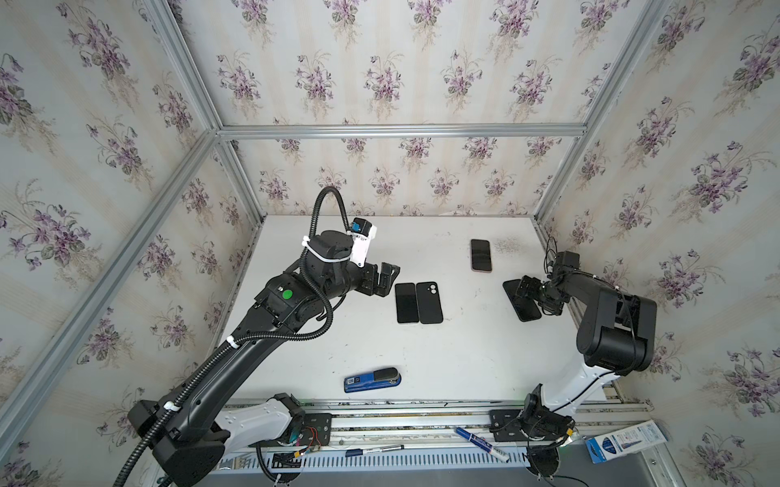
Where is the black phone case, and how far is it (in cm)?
(430, 304), 97.9 cm
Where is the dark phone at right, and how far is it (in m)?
(479, 248), 1.140 m
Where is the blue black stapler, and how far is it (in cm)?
(382, 378), 77.9 cm
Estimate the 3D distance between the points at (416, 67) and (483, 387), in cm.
94.7
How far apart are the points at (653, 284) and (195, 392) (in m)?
1.02
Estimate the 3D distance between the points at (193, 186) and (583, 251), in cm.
129.3
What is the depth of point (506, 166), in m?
1.14
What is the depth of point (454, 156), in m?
1.11
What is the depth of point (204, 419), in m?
0.39
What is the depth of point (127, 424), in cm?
64.4
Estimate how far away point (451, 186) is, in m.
1.20
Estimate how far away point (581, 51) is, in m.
0.84
